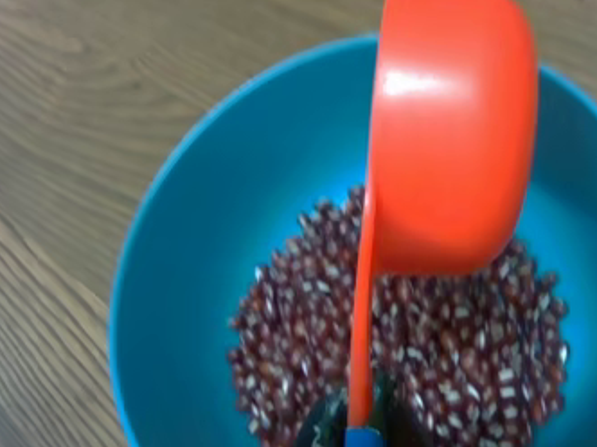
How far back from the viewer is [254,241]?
0.805ft

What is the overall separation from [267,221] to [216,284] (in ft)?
0.109

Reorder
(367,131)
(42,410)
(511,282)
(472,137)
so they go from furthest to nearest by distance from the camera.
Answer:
(42,410) → (367,131) → (511,282) → (472,137)

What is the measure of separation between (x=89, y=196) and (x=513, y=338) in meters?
0.269

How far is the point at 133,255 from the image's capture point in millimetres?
204

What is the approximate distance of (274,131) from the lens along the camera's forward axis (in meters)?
0.225

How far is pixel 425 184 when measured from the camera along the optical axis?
9.8 cm

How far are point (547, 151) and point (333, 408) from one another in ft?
0.462

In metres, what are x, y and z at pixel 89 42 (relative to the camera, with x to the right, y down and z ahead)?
(-0.146, -0.128, 0.431)

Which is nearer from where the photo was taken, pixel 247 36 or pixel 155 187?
pixel 155 187

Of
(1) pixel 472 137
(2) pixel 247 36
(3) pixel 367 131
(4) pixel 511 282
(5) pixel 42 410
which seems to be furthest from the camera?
(2) pixel 247 36

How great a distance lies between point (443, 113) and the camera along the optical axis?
3.73 inches

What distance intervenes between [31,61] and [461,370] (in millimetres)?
389

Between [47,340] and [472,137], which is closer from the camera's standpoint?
[472,137]

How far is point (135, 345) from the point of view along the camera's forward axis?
197 millimetres

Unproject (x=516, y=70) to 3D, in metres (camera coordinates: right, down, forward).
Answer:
(0.038, -0.027, 0.097)

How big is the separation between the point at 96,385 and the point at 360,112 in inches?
7.76

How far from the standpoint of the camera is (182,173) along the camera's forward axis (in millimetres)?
215

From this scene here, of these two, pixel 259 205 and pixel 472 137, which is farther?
pixel 259 205

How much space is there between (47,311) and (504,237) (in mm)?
298

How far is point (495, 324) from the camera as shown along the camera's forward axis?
197 millimetres

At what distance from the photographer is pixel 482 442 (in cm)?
18.3

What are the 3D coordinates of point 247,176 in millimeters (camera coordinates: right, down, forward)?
(-19, -18, 232)
